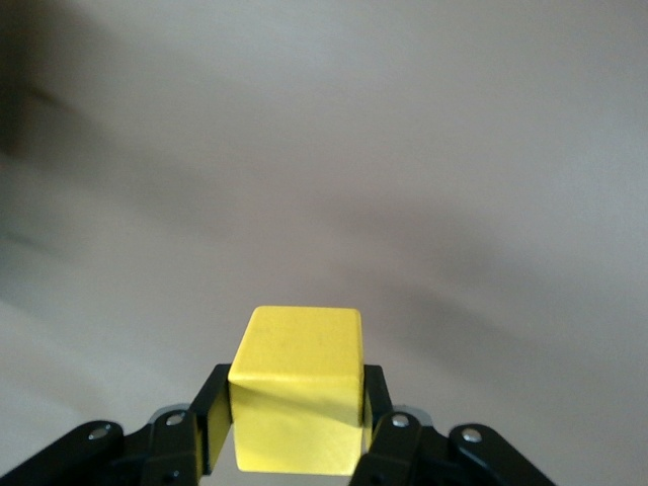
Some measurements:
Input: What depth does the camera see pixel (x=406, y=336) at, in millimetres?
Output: 425 millimetres
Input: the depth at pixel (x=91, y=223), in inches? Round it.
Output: 17 inches
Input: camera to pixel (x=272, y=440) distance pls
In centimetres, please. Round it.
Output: 15 centimetres
